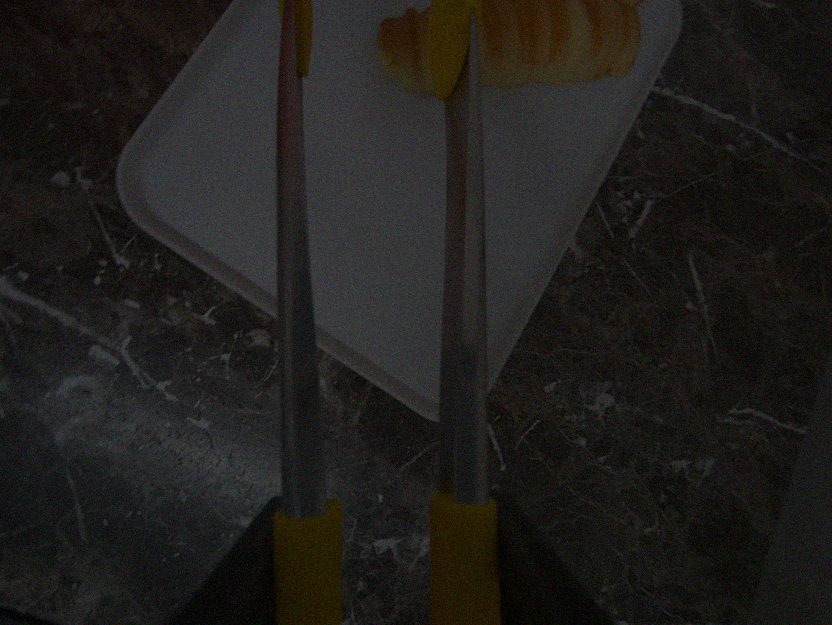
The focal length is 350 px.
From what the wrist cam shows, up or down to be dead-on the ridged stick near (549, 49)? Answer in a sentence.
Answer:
Go up.
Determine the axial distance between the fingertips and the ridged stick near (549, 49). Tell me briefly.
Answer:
Estimated 23.6 centimeters.
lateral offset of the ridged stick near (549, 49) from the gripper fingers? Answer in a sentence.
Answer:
My estimate is 11.2 centimeters right.
